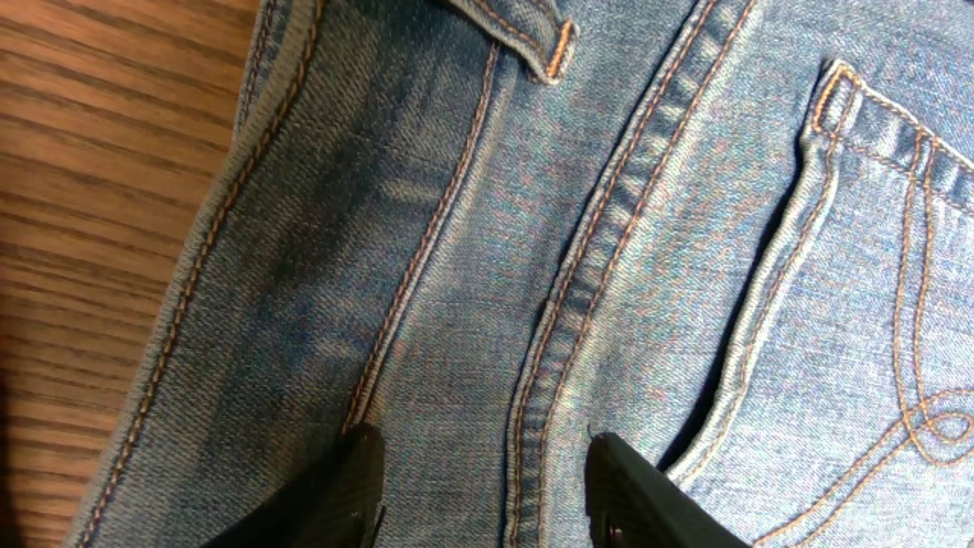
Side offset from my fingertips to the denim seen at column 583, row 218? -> 2.3 cm to the right.
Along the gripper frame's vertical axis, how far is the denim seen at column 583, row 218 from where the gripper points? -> You'd move 3.4 cm up.
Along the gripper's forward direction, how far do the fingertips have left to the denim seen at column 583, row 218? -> 3.8 cm ahead.
